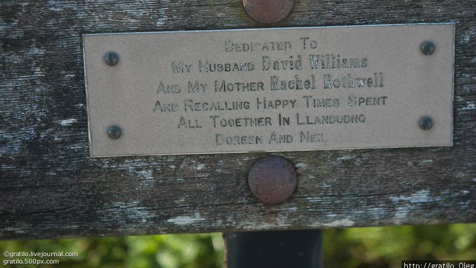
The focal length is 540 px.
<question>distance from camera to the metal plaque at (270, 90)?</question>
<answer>22.6 cm.</answer>
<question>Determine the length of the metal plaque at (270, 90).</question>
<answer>15.1 cm.</answer>
